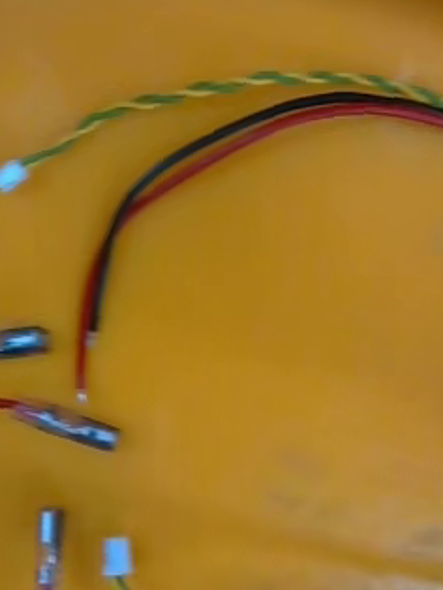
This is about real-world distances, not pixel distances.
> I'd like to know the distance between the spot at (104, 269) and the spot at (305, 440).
55 mm
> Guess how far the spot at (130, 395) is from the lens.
153 mm
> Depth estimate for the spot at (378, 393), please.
153 mm
